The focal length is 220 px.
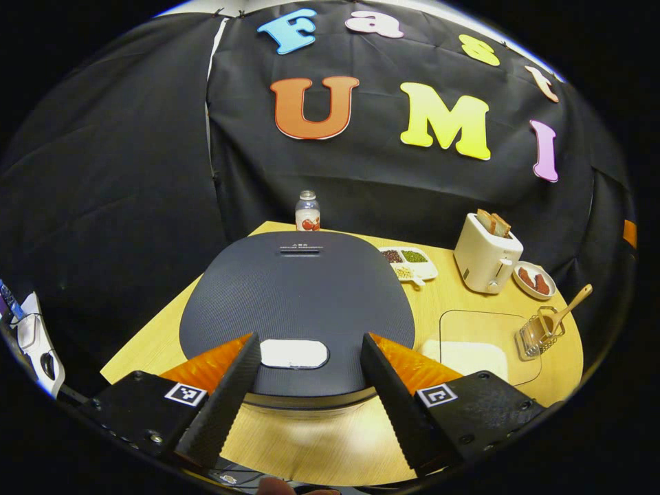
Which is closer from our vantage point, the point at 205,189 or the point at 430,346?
the point at 430,346

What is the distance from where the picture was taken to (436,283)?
46.3 cm

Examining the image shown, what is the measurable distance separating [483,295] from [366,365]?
0.455 meters

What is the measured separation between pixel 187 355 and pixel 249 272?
0.109 meters

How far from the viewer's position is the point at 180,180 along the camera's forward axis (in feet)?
2.026

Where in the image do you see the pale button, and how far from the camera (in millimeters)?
(293,353), 132 millimeters

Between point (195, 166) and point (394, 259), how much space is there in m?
0.769

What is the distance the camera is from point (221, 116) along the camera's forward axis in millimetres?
614

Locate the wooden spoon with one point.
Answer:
[570,306]

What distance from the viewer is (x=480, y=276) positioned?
40.8 cm

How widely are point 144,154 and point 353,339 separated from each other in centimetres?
80.4

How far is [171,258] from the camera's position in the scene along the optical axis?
66.8cm

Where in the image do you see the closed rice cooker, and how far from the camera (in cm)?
(298, 302), 17.5 cm

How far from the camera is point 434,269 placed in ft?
1.617

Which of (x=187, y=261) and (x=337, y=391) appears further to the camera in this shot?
(x=187, y=261)

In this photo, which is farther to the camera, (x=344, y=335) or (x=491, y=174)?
(x=491, y=174)

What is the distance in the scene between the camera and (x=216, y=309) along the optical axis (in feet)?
0.528

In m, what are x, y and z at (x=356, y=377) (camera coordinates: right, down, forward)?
(0.019, 0.097, 0.120)

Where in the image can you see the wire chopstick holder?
(539, 333)

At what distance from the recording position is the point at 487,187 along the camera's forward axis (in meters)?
0.601

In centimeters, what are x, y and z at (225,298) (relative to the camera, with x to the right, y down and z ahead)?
(-9.2, 5.1, 17.3)

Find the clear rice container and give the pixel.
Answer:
(475, 344)
